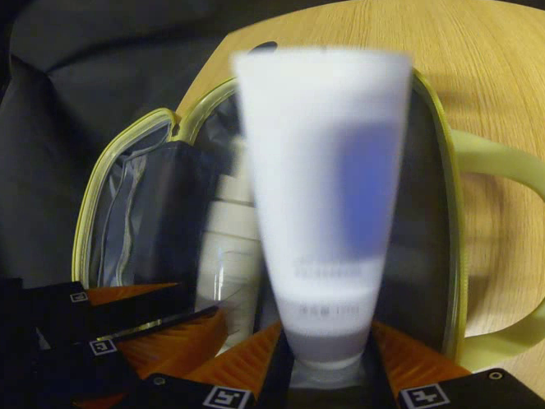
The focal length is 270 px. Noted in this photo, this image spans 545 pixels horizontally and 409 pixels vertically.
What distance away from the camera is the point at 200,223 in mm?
208

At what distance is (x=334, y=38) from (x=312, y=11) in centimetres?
11.2

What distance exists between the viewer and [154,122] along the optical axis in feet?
0.851

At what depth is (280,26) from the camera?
0.335 meters

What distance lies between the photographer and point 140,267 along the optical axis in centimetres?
17.1

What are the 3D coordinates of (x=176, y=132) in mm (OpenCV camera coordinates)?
(-83, -67, 205)

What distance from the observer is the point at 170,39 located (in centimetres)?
38.3

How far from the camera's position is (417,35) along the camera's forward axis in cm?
21.4

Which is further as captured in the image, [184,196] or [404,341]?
[184,196]

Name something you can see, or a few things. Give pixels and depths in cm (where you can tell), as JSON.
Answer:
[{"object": "pump bottle", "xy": [224, 251], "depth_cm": 19.2}, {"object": "suitcase", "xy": [443, 177]}]

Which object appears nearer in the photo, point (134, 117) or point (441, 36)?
point (441, 36)

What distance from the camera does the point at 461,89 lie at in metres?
0.179

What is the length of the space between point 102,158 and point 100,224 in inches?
4.00

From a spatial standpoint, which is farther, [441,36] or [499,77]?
[441,36]

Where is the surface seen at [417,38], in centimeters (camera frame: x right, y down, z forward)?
(15.5, -22.5, 21.4)

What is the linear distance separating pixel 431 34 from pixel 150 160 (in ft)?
1.228

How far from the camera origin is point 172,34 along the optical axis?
0.373 metres

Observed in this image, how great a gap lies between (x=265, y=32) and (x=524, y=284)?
0.498 meters
